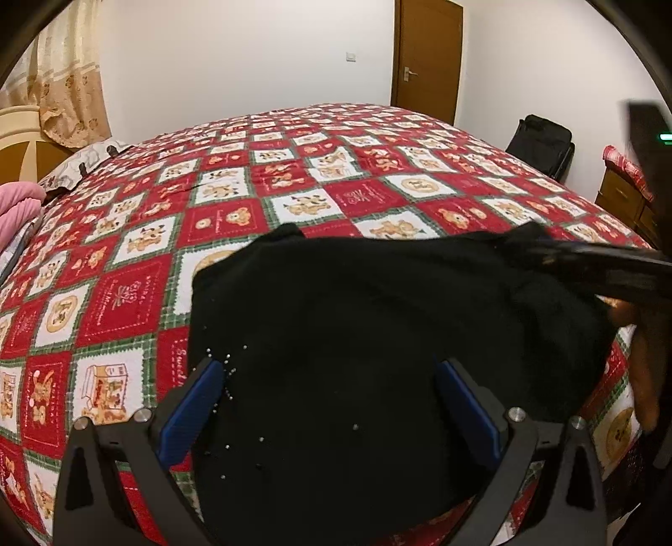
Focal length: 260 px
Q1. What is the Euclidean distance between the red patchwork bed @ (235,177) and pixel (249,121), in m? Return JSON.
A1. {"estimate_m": 0.660}

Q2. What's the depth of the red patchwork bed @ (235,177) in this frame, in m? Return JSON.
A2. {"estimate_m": 0.362}

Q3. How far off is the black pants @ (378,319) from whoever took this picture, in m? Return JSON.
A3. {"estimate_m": 0.124}

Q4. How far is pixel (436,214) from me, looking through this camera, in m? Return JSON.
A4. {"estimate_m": 0.264}

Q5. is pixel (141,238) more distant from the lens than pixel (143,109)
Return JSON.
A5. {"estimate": false}

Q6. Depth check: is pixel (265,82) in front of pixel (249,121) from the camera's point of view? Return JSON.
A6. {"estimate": false}

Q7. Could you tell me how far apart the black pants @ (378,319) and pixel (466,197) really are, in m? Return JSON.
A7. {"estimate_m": 0.271}

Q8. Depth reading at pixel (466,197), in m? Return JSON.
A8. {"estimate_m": 0.295}

